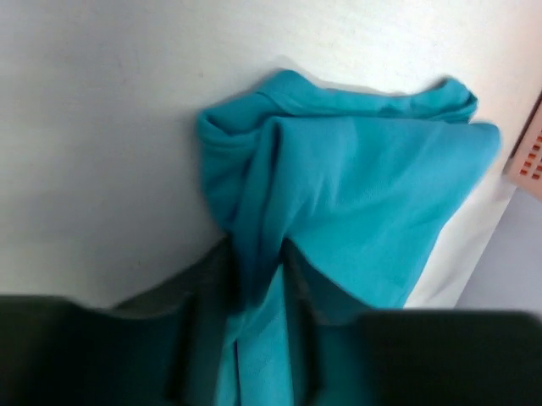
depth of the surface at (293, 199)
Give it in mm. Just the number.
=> 134
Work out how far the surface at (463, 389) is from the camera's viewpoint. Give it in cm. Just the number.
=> 2.8
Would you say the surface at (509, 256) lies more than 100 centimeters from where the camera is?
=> No
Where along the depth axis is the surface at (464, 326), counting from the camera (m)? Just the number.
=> 0.032
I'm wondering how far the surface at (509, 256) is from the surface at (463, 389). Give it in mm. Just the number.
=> 752
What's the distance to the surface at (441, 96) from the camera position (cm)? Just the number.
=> 21.0
